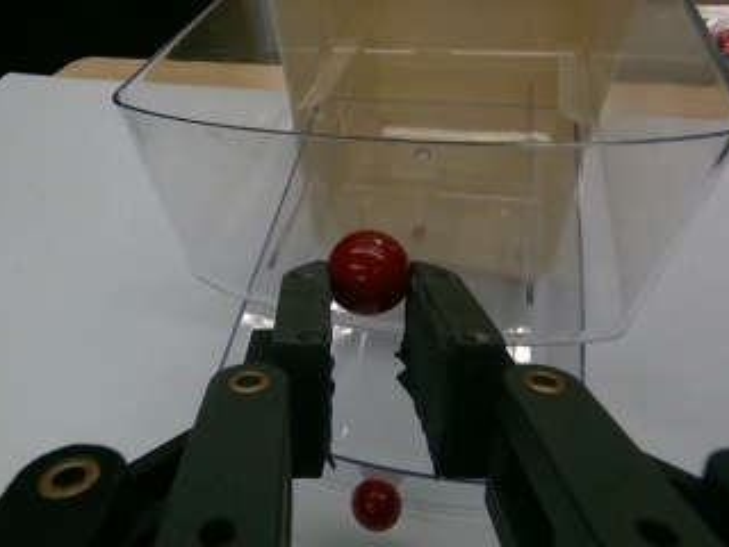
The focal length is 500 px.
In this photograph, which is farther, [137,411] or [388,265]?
[137,411]

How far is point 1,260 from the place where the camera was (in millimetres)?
314

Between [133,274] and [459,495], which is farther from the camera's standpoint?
[133,274]

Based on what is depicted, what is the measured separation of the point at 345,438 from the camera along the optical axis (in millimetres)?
219

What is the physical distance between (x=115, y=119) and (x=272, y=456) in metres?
0.467

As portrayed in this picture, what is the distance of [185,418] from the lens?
0.230 meters

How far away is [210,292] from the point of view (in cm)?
28.4

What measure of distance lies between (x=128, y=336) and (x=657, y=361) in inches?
10.49

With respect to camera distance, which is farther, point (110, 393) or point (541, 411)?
point (110, 393)

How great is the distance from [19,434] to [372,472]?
0.565 feet

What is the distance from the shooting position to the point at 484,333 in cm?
8.0

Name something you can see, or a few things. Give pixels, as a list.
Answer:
- clear drawer [438, 172]

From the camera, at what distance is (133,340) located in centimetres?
26.3

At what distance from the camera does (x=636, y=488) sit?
0.179ft

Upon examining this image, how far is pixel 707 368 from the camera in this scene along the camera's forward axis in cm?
23.4

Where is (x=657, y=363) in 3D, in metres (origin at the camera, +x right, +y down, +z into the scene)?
(0.134, 0.041, 0.237)

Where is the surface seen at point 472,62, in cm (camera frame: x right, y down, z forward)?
(6.7, -13.2, 31.6)

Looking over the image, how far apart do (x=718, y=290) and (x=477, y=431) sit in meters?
0.244
